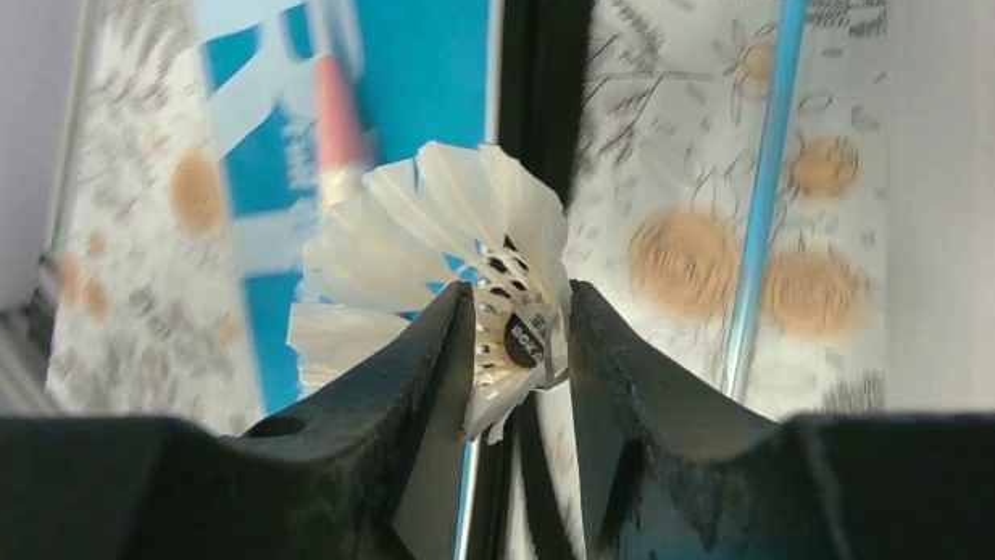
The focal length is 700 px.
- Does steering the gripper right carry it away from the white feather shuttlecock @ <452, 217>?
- Yes.
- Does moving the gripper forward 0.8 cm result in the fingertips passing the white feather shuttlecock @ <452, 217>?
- No.
